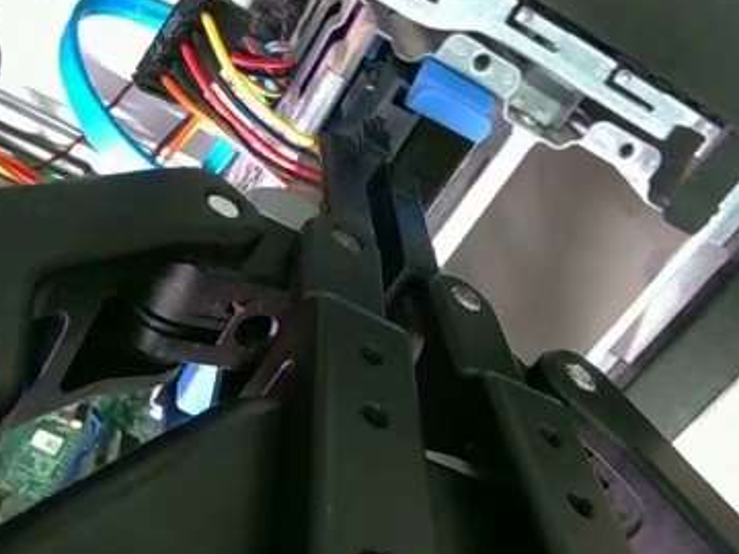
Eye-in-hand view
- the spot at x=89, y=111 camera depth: 15.4 cm
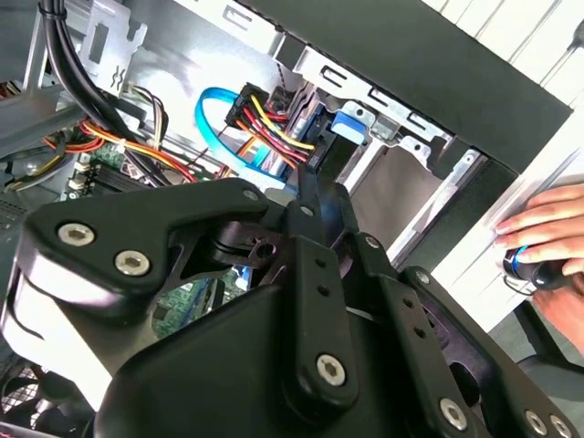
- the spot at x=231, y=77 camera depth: 31.5 cm
